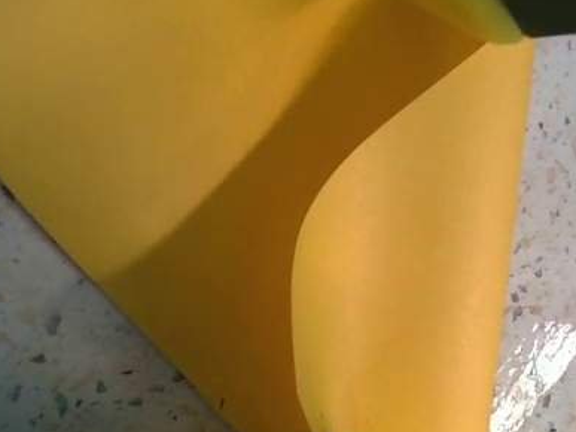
Would you say pixel (554, 72) sits under 20 cm away from the camera? (Y/N) Answer: Y.
Along the viewing direction, how far away is pixel (532, 346) in cm? Answer: 12.4
How much distance separates the camera from pixel (215, 429) in cm? Answer: 9.2
How far into the scene is pixel (265, 186), counting from the camera in cm? Answer: 9.3
Let me know the depth of pixel (128, 60). Use cm. Answer: 8.4
Guess how far pixel (189, 218) is from the lens. Use cm. Answer: 8.8
Estimate the distance from the camera to pixel (29, 128). Use cm. Answer: 7.9
